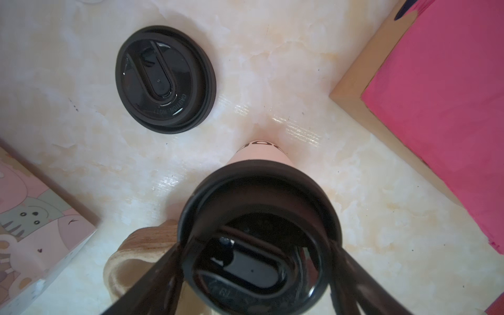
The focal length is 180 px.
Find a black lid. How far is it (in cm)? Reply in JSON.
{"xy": [165, 75], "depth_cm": 15.3}
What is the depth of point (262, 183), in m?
0.082
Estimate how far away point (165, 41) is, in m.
0.145
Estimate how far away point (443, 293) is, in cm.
24.7
